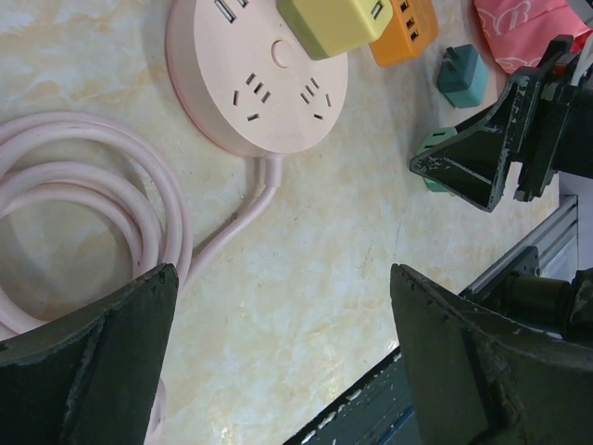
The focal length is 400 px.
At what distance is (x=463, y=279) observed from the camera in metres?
0.445

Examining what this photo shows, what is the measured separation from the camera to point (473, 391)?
85 millimetres

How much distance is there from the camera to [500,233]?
503 mm

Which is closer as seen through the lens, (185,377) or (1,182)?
(1,182)

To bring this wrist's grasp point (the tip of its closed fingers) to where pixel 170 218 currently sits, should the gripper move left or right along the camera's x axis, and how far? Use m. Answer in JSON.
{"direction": "left", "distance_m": 0.060}

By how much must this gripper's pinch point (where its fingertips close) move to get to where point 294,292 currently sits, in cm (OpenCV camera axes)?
(0.3, 2.9, 12.7)

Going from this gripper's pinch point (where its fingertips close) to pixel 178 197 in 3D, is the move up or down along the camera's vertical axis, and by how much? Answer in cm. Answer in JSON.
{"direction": "up", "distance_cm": 3.2}

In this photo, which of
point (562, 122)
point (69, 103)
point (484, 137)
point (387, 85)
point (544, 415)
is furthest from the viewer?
point (387, 85)

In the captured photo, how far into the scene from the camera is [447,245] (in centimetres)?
41.4

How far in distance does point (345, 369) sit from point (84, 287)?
0.211 metres

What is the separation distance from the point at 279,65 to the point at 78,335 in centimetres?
17.6

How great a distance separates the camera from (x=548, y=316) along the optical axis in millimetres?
454

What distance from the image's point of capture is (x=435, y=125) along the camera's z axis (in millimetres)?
382

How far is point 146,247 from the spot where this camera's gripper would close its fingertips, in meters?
0.081

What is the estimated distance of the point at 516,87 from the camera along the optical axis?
0.252m

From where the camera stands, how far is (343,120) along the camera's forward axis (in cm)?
29.6

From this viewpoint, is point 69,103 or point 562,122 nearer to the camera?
point 69,103

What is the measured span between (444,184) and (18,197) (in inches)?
11.54

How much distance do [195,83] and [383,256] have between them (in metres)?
0.215

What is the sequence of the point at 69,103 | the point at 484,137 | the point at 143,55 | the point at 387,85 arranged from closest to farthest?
the point at 69,103 → the point at 143,55 → the point at 484,137 → the point at 387,85

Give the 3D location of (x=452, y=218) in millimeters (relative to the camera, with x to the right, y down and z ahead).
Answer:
(160, -4, 418)

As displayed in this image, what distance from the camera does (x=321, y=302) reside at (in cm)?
29.4

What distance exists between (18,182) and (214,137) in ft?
0.318

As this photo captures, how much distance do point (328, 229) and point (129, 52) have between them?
17.1 centimetres

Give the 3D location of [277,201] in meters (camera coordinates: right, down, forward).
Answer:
(-0.013, -0.013, 0.259)

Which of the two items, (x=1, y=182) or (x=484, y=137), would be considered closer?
(x=1, y=182)

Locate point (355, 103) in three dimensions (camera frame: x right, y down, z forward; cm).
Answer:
(4.4, -9.0, 30.3)
